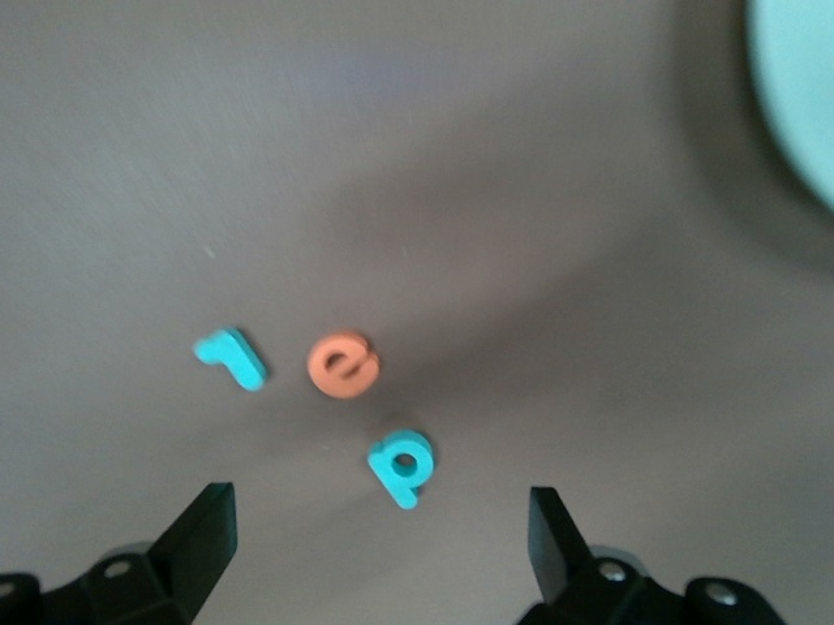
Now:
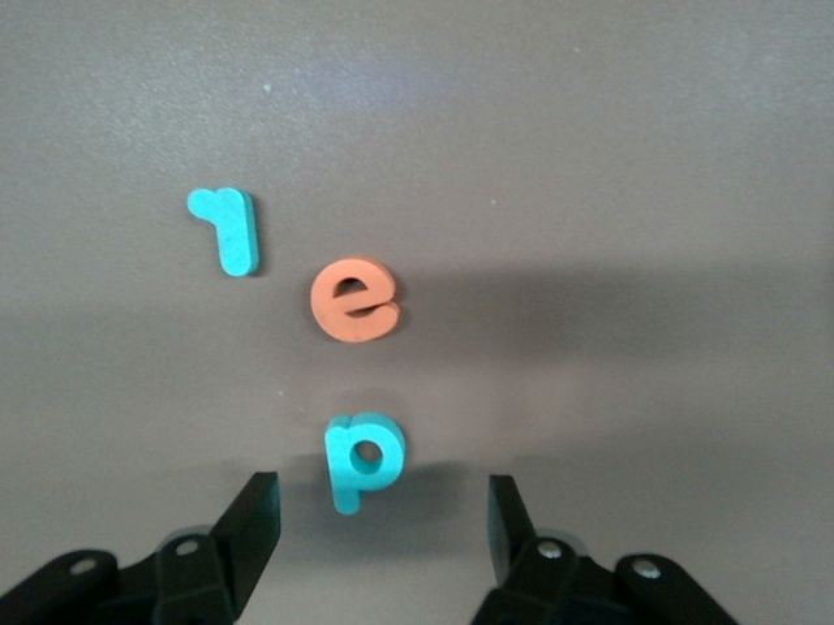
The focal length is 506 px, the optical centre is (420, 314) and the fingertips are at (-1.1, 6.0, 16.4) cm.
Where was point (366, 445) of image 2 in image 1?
[401, 456]
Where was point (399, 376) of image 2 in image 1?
[401, 400]
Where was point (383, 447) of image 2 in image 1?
[413, 453]
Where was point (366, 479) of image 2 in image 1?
[412, 479]
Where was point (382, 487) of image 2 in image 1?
[425, 480]
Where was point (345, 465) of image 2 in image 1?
[392, 475]
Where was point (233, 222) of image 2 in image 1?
[234, 354]
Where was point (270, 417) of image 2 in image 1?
[324, 465]
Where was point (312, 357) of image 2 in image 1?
[334, 414]
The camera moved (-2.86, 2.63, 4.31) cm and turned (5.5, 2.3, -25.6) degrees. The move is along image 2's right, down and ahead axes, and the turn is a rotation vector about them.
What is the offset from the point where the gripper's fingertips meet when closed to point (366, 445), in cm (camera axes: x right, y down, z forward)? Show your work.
In image 1: (401, 456)
Lens distortion: small
Without the rotation = (401, 456) rotated by (-5.5, -2.3, 25.6) degrees = (308, 481)
Disparity in x = 308 − 366 = -58 px
Pixels from centre = 308 − 420 = -112 px
Depth = (focal length × move right − pixels from centre × move ahead) / disparity = (506 × (-2.86) − (-112) × 4.31) / (-58) = (-1447.16 − (-482.72)) / (-58) = -964.44 / (-58) = 16.6 cm
Right of the camera = (x − centre x) × depth / focal length = (366 − 420) × 16.6 / 506 = -1.8 cm
Down from the camera = (y − centre y) × depth / focal length = (445 − 314) × 16.6 / 506 = 4.3 cm
Offset = (right, down, depth) − fingertips = (-1.8, 4.3, 16.6) − (-1.1, 6.0, 16.4) = (-0.7, -1.7, 0.2) cm
Between the fingers? maybe
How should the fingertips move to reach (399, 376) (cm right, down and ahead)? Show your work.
In image 1: (401, 400)
Lens distortion: small
Without the rotation = (401, 400) rotated by (-5.5, -2.3, 25.6) degrees = (334, 428)
Disparity in x = 334 − 399 = -65 px
Pixels from centre = 334 − 420 = -86 px
Depth = (focal length × move right − pixels from centre × move ahead) / disparity = (506 × (-2.86) − (-86) × 4.31) / (-65) = (-1447.16 − (-370.66)) / (-65) = -1076.5 / (-65) = 16.6 cm
Right of the camera = (x − centre x) × depth / focal length = (399 − 420) × 16.6 / 506 = -0.7 cm
Down from the camera = (y − centre y) × depth / focal length = (376 − 314) × 16.6 / 506 = 2.0 cm
Offset = (right, down, depth) − fingertips = (-0.7, 2.0, 16.6) − (-1.1, 6.0, 16.4) = (0.4, -4.0, 0.2) cm
Between the fingers? no
